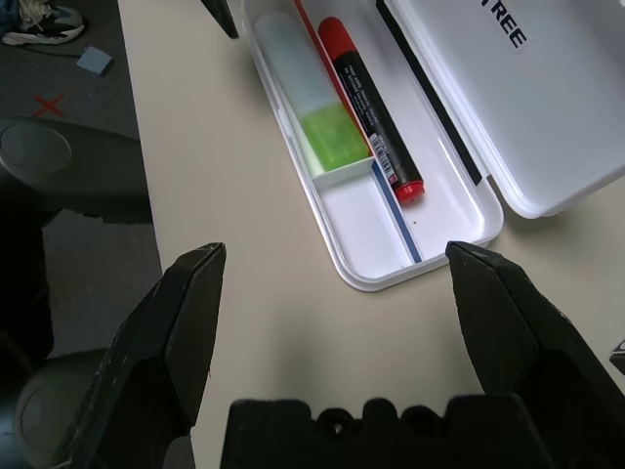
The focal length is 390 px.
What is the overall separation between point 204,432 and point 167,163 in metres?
0.140

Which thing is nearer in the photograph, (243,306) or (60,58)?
(243,306)

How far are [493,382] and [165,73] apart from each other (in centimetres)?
23.6

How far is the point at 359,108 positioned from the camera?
209 mm

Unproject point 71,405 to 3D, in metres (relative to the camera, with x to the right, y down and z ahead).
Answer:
(-0.177, 0.129, 0.290)

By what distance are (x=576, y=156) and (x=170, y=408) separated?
0.547ft

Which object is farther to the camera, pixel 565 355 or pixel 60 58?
pixel 60 58

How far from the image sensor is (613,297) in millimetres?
185

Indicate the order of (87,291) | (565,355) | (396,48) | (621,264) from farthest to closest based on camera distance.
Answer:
(87,291) > (396,48) > (621,264) > (565,355)

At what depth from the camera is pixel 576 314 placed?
185 millimetres

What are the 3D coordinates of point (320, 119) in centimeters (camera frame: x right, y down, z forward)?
(0.8, -6.2, 20.6)

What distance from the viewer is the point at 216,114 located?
22.6 centimetres

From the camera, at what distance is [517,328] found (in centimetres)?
8.3

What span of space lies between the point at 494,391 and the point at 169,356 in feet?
0.245

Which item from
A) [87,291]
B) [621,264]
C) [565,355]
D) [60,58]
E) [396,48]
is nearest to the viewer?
[565,355]

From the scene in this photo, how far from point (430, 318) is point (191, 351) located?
130 mm

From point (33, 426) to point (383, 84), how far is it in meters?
0.328

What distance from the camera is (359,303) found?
0.190m

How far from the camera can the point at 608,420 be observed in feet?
0.209

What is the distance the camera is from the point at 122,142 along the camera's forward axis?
42.2cm

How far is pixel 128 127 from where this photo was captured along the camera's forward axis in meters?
1.095

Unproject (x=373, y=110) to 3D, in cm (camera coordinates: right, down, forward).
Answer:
(3.6, -6.7, 20.6)

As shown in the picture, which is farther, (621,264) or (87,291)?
(87,291)
